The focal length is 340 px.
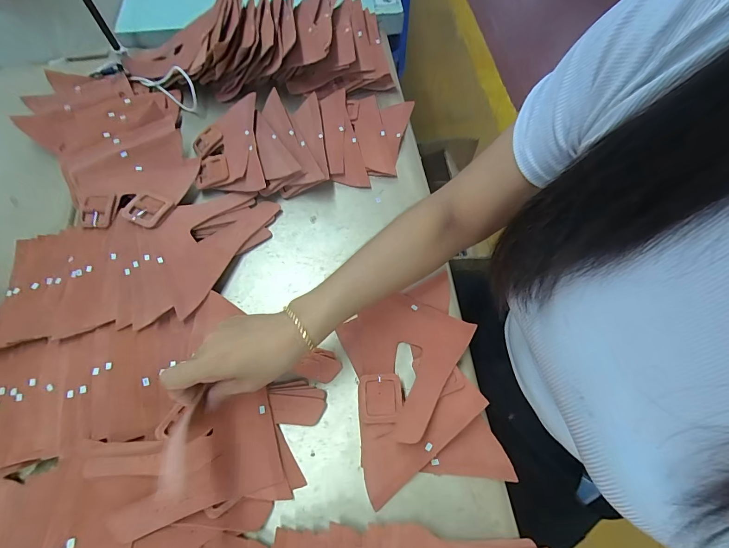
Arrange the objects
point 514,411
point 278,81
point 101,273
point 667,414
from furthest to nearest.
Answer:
point 278,81 > point 101,273 > point 514,411 > point 667,414

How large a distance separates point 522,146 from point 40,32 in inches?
43.42

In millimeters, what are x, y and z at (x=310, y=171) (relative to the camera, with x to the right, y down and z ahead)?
(-77, -147, 491)

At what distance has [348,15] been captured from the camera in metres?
0.595

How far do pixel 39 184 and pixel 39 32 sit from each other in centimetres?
55.5

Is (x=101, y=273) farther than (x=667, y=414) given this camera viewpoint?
Yes

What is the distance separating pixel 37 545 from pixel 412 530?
340 mm

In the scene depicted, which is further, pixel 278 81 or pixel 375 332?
pixel 278 81

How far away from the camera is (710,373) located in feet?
0.549

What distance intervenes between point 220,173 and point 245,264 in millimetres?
140

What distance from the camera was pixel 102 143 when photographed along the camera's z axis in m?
0.495

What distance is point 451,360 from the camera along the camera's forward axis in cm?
39.1

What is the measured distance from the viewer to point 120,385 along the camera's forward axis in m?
0.381

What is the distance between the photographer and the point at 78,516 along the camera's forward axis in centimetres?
31.7

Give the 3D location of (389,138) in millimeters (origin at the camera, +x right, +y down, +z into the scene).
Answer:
(40, -215, 543)

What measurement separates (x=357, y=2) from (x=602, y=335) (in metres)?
0.668

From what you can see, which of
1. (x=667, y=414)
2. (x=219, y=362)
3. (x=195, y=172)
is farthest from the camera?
(x=195, y=172)

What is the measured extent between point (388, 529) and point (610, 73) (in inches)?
15.47

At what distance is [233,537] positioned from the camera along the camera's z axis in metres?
0.335

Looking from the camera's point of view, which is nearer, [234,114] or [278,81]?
[234,114]

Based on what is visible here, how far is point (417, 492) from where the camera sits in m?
0.364

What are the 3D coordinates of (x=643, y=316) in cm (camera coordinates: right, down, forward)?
(15.5, 2.4, 19.0)

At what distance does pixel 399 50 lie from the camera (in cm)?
138.4
